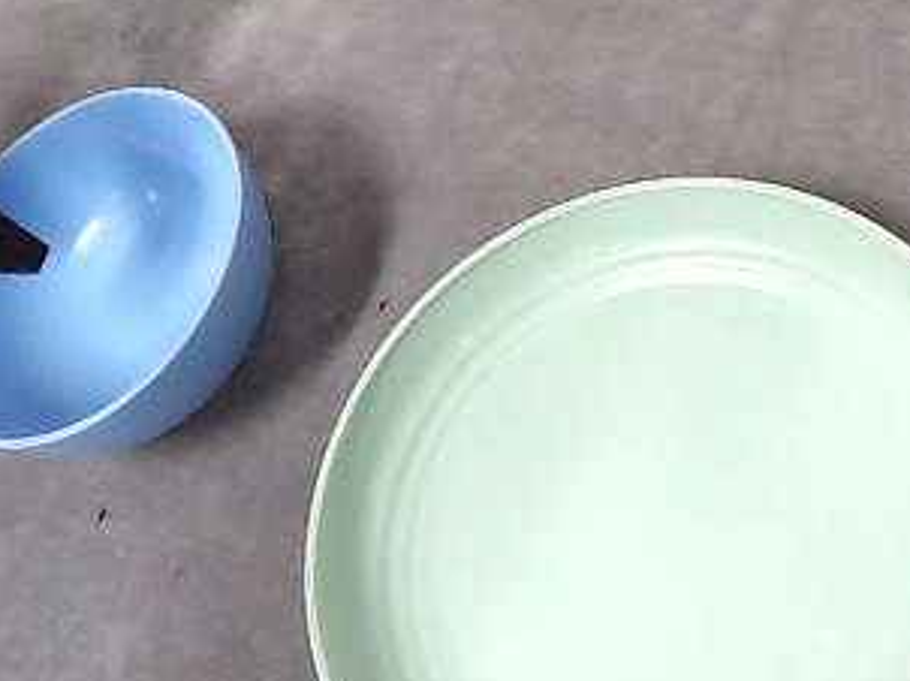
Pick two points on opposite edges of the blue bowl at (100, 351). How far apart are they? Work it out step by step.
Real size ≈ 12.9 cm
Edges: (11, 448), (199, 104)
Apparent size = √((199 − 11)² + (448 − 104)²) = 392 px
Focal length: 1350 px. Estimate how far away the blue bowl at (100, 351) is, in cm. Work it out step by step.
Distance = focal length × real size ÷ apparent size = 1350 × 12.9 ÷ 392 = 44.4 cm
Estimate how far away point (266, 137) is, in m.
0.521
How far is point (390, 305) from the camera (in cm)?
45.5
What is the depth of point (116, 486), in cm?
47.0
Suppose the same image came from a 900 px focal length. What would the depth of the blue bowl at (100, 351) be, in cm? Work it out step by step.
Distance = focal length × real size ÷ apparent size = 900 × 12.9 ÷ 392 = 29.6 cm
